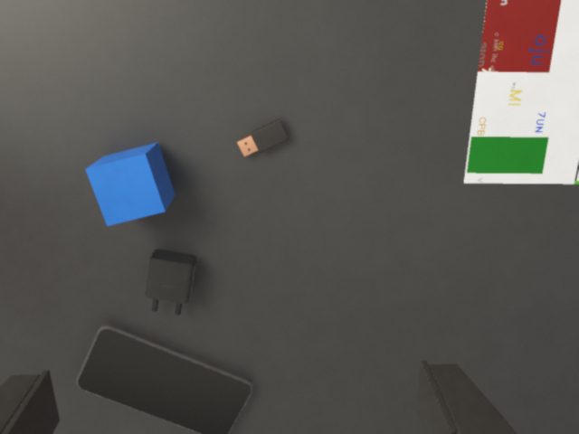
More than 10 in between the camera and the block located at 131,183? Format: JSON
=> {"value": true}
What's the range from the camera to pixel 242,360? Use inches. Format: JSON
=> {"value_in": 18.2}
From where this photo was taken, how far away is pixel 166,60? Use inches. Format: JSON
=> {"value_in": 15.0}
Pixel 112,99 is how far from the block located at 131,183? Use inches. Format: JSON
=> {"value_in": 2.8}
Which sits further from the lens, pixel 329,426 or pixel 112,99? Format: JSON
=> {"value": "pixel 329,426"}
